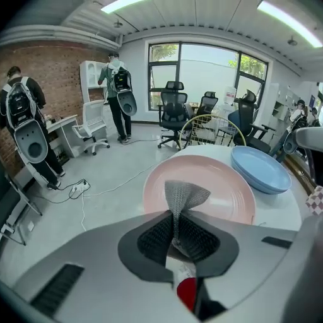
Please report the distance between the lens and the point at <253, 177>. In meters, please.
0.181 meters
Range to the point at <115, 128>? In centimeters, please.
239.9 centimeters
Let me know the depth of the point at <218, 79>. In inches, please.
72.5 inches
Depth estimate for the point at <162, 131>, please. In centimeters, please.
241.6 centimeters
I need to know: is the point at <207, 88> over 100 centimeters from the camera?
yep
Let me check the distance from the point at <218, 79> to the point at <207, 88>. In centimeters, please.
41.6 centimeters
